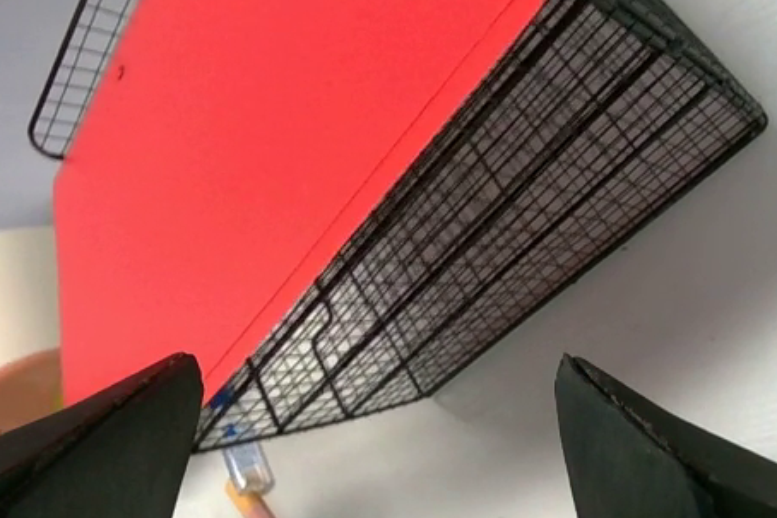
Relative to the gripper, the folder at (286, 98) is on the left.
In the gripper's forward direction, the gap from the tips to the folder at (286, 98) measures 11.8 cm.
